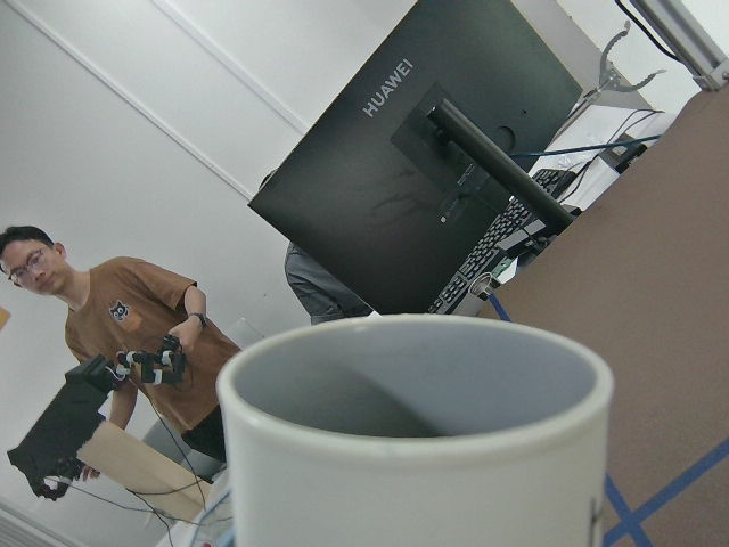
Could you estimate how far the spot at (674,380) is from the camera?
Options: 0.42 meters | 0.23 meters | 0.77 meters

0.42 meters

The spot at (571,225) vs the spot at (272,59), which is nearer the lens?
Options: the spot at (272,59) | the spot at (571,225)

the spot at (571,225)

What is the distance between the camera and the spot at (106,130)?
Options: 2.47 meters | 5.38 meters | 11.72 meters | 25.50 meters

2.47 meters

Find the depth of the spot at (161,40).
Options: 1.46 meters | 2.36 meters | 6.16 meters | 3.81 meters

2.36 meters

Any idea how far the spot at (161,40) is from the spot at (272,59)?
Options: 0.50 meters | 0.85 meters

0.50 meters

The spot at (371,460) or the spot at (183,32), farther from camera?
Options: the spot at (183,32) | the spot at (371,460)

the spot at (183,32)

